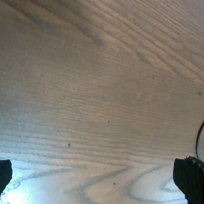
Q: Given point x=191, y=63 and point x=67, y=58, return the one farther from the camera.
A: point x=191, y=63
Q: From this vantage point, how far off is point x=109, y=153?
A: 11.7 inches
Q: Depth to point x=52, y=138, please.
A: 9.6 inches
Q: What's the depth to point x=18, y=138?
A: 8.7 inches
